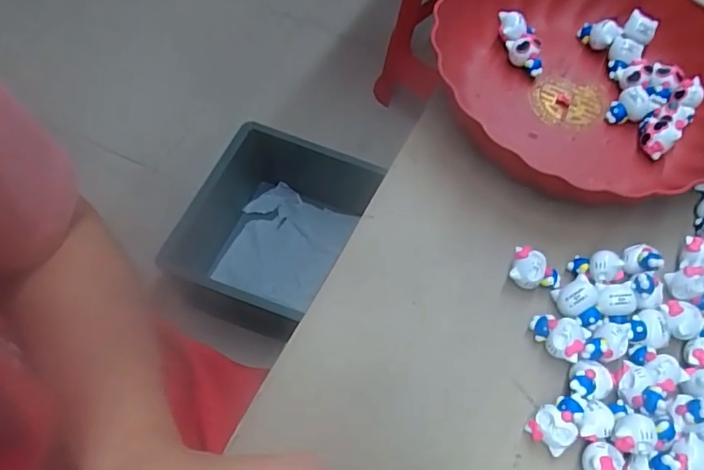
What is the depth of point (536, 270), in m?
0.352
